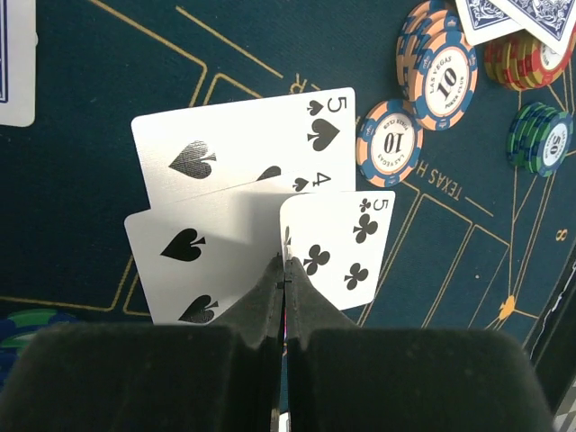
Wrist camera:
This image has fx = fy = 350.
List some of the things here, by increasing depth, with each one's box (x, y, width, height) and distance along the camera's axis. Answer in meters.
- blue-backed playing card: [0, 0, 36, 127], 0.086 m
- green poker chip: [0, 331, 36, 24], 0.103 m
- green poker chip: [7, 309, 51, 19], 0.108 m
- orange and blue poker chip: [409, 31, 69, 99], 0.140 m
- blue-backed playing card: [456, 0, 65, 45], 0.146 m
- orange and blue poker chip: [356, 99, 67, 88], 0.159 m
- green poker chip: [526, 112, 47, 65], 0.212 m

